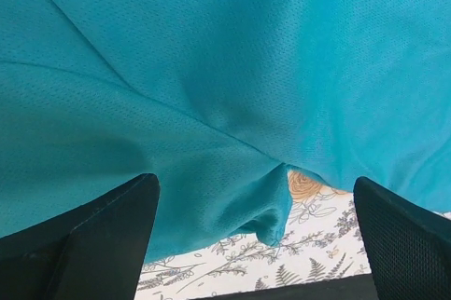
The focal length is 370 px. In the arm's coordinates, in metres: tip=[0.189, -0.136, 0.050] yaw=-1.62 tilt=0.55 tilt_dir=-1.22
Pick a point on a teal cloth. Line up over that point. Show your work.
Teal cloth: at (217, 52)
Where the gripper would land: (224, 146)
Gap right in the image ~ 0.002 m
Gap up in the image ~ 0.045 m
Image right, in the arm's axes = (cos(yaw), sin(yaw)) = (cos(-1.62), sin(-1.62)) = (-0.049, -0.999)
Image up, in the arm's axes = (-sin(yaw), cos(yaw)) = (0.999, -0.049)
Move = gap right * image right + gap up * image up = 0.002 * (-0.049, -0.999) + 0.045 * (0.999, -0.049) = (0.045, -0.004) m
Target = tip + move = (0.189, -0.136) + (0.045, -0.004) = (0.234, -0.140) m
Distance to move = sqrt(0.045**2 + (-0.004)**2) = 0.045 m
Lined up to begin with (within 0.02 m)? 0.045 >= 0.02, so no
